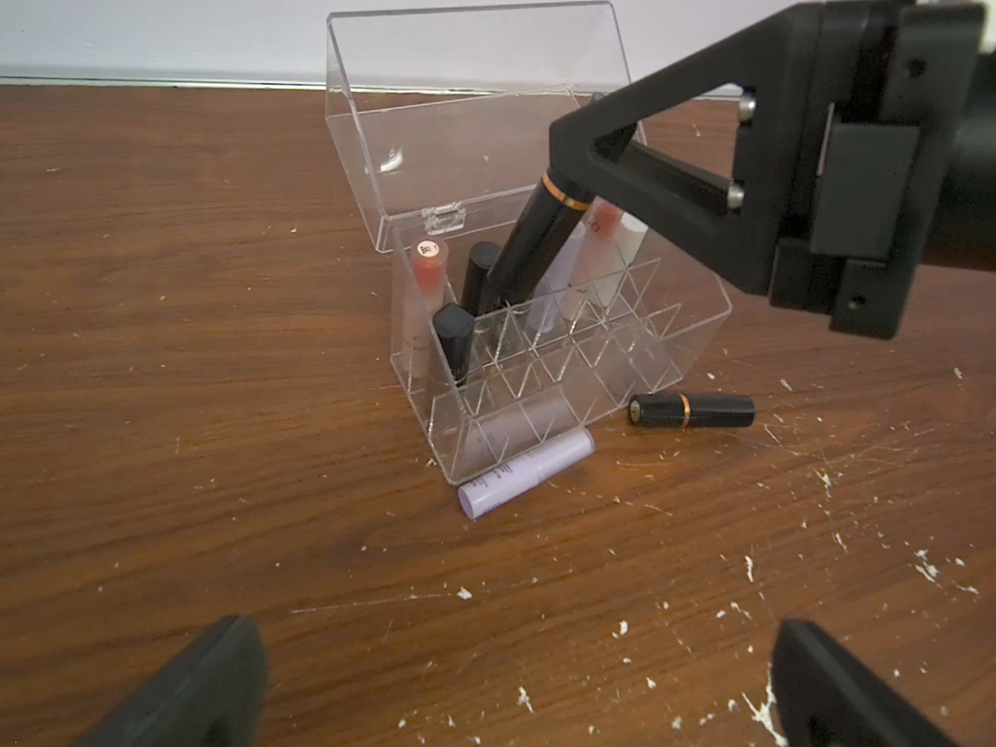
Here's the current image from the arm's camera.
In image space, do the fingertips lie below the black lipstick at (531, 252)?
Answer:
Yes.
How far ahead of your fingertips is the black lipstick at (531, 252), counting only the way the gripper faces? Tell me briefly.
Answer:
14.3 cm from the fingertips.
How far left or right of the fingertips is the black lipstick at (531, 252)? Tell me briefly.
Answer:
Roughly 0.9 cm to the right.
